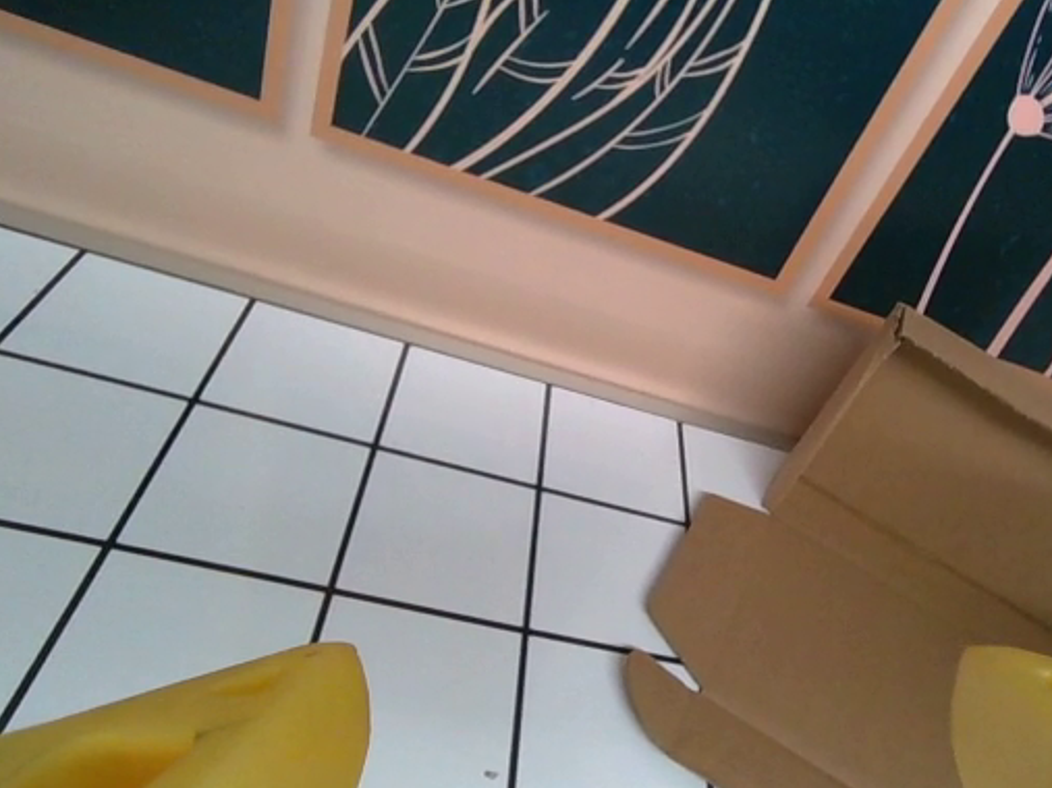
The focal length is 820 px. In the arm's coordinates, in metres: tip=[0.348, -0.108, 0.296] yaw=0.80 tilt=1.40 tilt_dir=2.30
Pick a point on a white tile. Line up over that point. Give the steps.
White tile: at (73, 442)
Going straight down, the gripper lands: below the image
Gap right in the image ~ -0.194 m
Gap up in the image ~ 0.248 m
Image right, in the arm's axes = (cos(yaw), sin(yaw)) = (cos(0.80), sin(0.80)) = (0.697, 0.717)
Image up, in the arm's axes = (-sin(yaw), cos(yaw)) = (-0.717, 0.697)
Move = gap right * image right + gap up * image up = -0.194 * (0.697, 0.717) + 0.248 * (-0.717, 0.697) = (-0.313, 0.034) m
New position = tip + move = (0.348, -0.108) + (-0.313, 0.034) = (0.035, -0.074) m
Length of the move = sqrt((-0.313)**2 + 0.034**2) = 0.315 m
Already lined up (within 0.02 m)? 0.315 >= 0.02, so no
